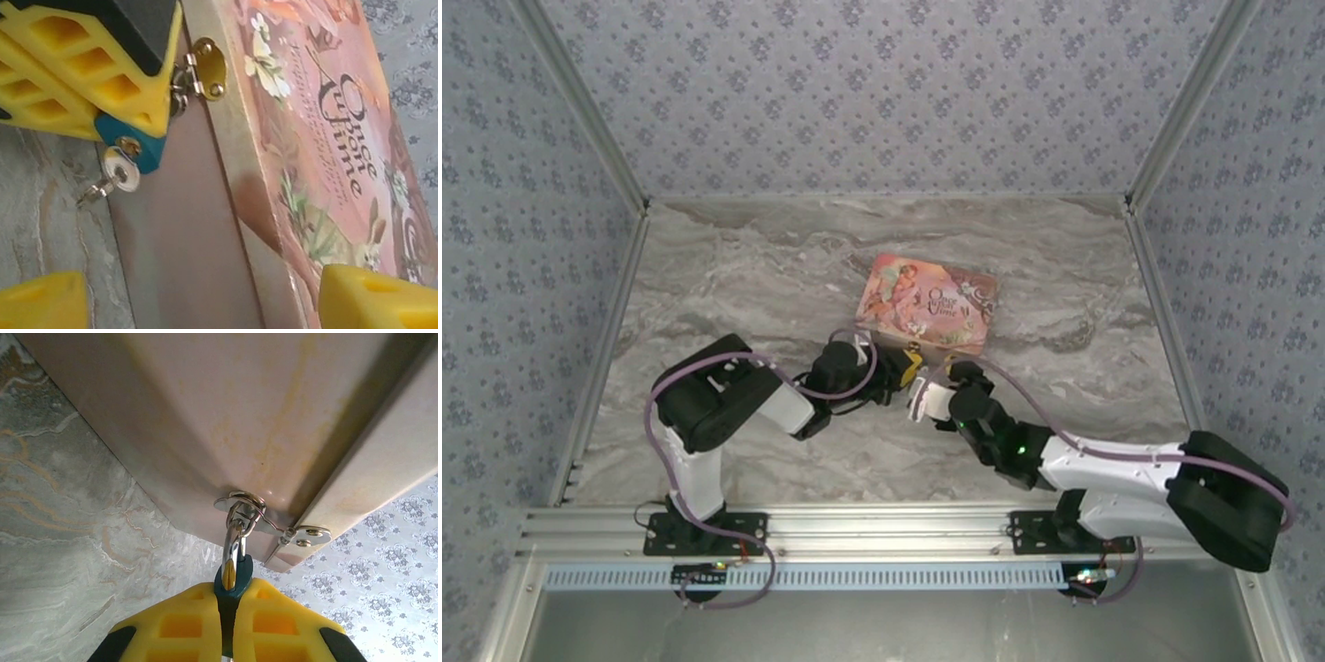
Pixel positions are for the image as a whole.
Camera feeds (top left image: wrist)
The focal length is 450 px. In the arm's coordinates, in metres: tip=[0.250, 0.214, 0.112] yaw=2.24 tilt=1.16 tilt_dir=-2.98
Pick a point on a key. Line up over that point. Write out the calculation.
Key: at (120, 175)
Where the gripper would land: (156, 295)
Gap right in the picture ≈ 0.006 m (measured parallel to the ground, though from here the point appears left of the landing spot)
Gap up in the picture ≈ 0.037 m
Picture right, in the arm's axes = (cos(yaw), sin(yaw)) = (cos(2.24), sin(2.24)) = (-0.620, 0.784)
Picture up, in the arm's axes = (-sin(yaw), cos(yaw)) = (-0.784, -0.620)
Move = gap right × picture right + gap up × picture up = 0.006 × (-0.620, 0.784) + 0.037 × (-0.784, -0.620) = (-0.033, -0.018) m
Target = tip + move = (0.250, 0.214) + (-0.033, -0.018) = (0.217, 0.196) m
Distance to move = √((-0.033)² + (-0.018)²) = 0.038 m
Lined up before moving (within 0.02 m)? 0.038 ≥ 0.02, so no
